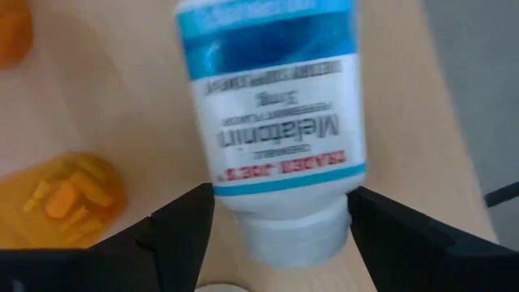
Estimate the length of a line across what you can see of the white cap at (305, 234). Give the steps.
Real span ≈ 3.6 cm
Endpoints: (247, 246), (349, 226)
Apparent span = √((349 - 247)² + (246 - 226)²) = 104 px
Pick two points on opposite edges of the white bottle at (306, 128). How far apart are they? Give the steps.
Real span ≈ 4.9 cm
Endpoints: (202, 136), (363, 125)
Apparent span = √((363 - 202)² + (136 - 125)²) = 161 px
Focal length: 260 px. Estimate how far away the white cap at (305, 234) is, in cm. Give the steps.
Distance from the camera = focal length × real span / apparent span = 260 × 3.6 / 104 = 9.0 cm
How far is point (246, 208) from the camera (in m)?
0.08
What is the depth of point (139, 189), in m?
0.12
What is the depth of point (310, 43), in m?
0.07
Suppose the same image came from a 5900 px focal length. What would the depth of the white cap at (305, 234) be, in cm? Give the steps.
Distance from the camera = focal length × real span / apparent span = 5900 × 3.6 / 104 = 204.2 cm
